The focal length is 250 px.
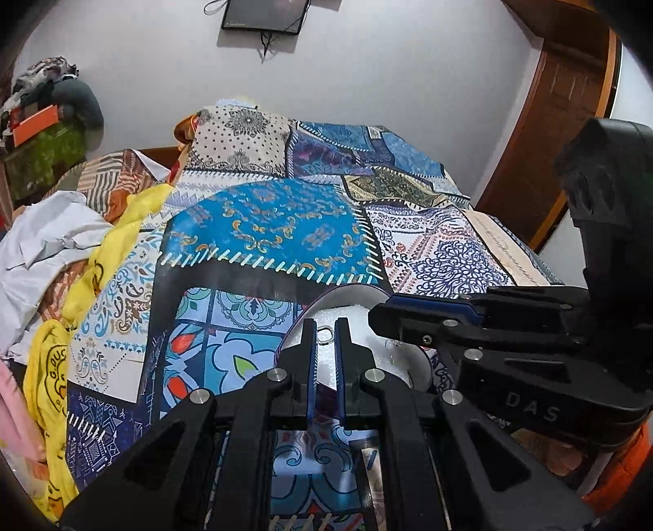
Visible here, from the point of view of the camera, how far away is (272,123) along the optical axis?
526 mm

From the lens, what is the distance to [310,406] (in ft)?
0.228

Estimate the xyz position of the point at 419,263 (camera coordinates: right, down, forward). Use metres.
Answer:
(0.108, 0.000, 0.280)

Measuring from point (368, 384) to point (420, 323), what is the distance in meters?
0.052

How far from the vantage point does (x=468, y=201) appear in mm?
635

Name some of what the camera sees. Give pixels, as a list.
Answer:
- small silver ring-shaped clasp (325,336)

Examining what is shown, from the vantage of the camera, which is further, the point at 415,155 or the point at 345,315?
the point at 415,155

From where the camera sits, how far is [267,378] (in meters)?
0.076

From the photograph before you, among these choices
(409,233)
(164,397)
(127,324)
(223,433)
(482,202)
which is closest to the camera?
(223,433)

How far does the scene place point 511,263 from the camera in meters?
0.325

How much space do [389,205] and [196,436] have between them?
0.361 metres

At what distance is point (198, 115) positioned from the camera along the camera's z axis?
0.468 m

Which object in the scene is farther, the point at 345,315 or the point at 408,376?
the point at 345,315

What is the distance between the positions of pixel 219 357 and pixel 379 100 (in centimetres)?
161.8

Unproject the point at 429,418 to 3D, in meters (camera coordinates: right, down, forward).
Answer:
(0.031, 0.047, 0.061)

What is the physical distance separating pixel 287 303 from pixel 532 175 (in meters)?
2.138

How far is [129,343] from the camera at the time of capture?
0.154m

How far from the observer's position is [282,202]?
0.300 meters
